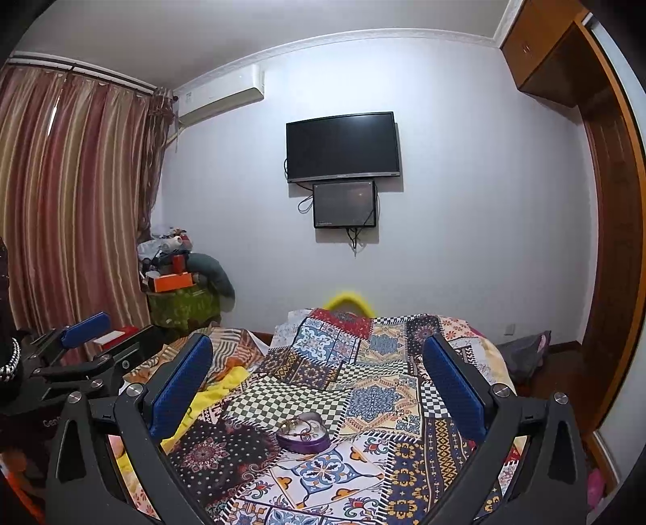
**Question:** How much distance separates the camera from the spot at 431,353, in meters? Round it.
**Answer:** 0.11 m

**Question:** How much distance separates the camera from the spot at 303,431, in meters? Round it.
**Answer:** 0.41 m

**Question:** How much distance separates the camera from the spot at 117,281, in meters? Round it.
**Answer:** 1.43 m

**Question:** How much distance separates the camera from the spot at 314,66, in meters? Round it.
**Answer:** 1.43 m

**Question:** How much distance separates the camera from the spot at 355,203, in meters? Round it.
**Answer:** 1.48 m

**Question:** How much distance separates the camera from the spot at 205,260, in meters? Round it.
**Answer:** 1.68 m

